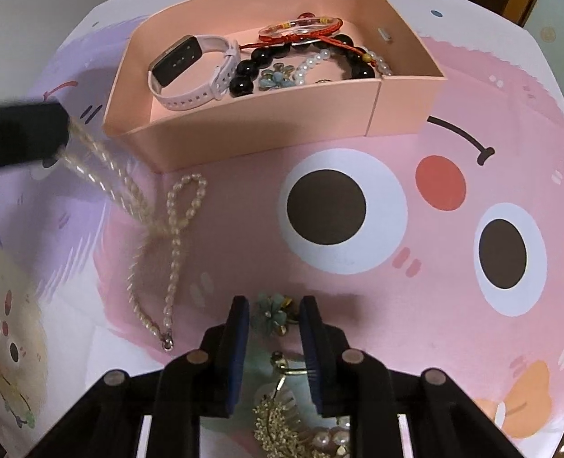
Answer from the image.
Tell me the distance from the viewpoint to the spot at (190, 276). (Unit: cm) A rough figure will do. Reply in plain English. The camera is separated from the spot at (190, 276) by 14 cm.
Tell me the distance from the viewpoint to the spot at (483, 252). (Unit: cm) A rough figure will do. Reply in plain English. The camera is separated from the spot at (483, 252) by 12 cm.
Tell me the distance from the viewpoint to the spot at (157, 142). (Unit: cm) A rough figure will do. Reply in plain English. The camera is separated from the spot at (157, 142) by 13 cm.
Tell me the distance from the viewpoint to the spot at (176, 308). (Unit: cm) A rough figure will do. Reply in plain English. The camera is separated from the spot at (176, 308) by 14 cm.
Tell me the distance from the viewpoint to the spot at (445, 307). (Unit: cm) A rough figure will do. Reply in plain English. The camera is separated from the spot at (445, 307) by 12 cm.
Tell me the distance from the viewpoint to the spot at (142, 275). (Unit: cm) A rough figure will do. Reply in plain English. The camera is separated from the spot at (142, 275) by 14 cm.
